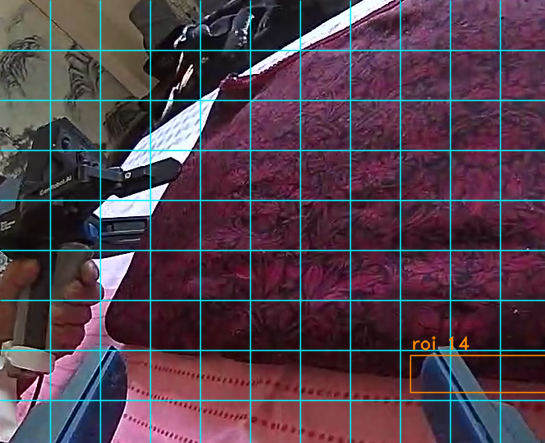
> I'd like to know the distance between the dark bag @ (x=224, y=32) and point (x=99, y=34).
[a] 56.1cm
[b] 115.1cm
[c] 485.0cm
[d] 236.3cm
[b] 115.1cm
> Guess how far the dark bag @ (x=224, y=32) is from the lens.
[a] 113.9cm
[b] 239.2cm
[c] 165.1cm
[a] 113.9cm
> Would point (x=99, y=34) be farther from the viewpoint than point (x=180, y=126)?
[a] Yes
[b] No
[a] Yes
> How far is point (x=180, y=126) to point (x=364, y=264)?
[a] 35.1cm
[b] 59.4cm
[b] 59.4cm
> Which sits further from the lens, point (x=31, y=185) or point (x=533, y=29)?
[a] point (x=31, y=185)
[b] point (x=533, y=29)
[a] point (x=31, y=185)
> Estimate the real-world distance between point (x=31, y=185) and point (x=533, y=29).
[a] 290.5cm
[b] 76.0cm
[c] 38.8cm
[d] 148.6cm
[c] 38.8cm
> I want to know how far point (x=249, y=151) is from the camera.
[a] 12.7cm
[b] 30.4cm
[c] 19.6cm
[b] 30.4cm
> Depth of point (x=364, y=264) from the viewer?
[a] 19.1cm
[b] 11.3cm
[a] 19.1cm
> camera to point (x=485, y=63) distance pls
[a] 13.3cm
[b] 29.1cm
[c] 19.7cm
[c] 19.7cm
